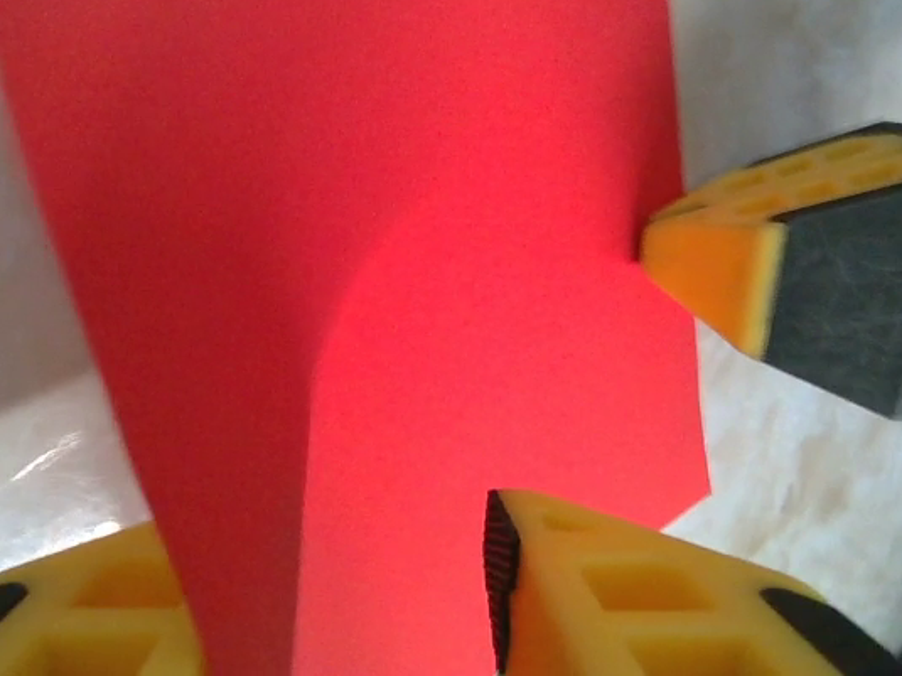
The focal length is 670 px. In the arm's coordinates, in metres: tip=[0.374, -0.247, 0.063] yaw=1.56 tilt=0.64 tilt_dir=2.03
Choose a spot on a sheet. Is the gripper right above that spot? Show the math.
Sheet: at (365, 204)
Going straight down, the gripper lands at: (264, 415)
Offset right in the image ~ 0.024 m
Offset up in the image ~ 0.040 m
Image right, in the arm's axes = (cos(yaw), sin(yaw)) = (cos(1.56), sin(1.56)) = (0.011, 1.000)
Image up, in the arm's axes = (-sin(yaw), cos(yaw)) = (-1.000, 0.011)
Move = offset right * image right + offset up * image up = 0.024 * (0.011, 1.000) + 0.040 * (-1.000, 0.011) = (-0.040, 0.024) m
New position = tip + move = (0.374, -0.247) + (-0.040, 0.024) = (0.334, -0.223) m
Length of the move = sqrt((-0.040)**2 + 0.024**2) = 0.047 m
Lined up (within 0.02 m)? 0.047 >= 0.02, so no
